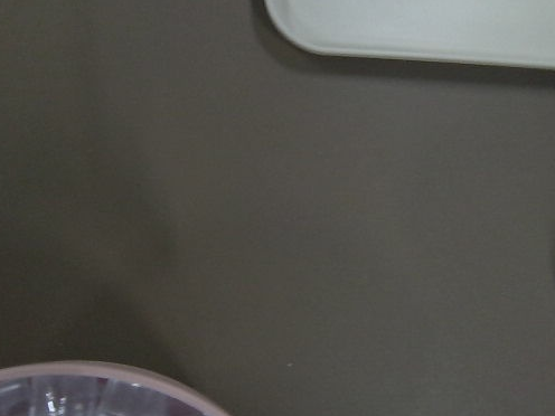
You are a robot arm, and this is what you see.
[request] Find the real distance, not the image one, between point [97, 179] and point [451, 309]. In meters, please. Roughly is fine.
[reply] 0.21 metres
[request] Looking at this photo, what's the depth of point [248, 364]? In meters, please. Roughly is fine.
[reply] 0.29 metres
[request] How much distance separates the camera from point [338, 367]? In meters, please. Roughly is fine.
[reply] 0.29 metres
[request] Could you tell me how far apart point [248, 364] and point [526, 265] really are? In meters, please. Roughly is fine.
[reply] 0.18 metres
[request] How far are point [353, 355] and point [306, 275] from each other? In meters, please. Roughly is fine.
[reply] 0.05 metres
